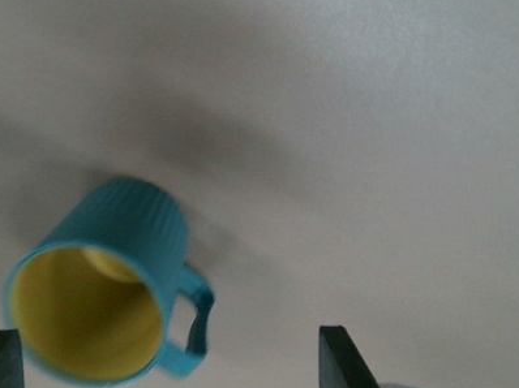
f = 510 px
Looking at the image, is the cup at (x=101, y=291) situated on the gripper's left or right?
left

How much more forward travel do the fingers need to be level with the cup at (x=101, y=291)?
about 150 millimeters

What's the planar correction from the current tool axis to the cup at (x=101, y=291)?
53 millimeters to the left and 45 millimeters down

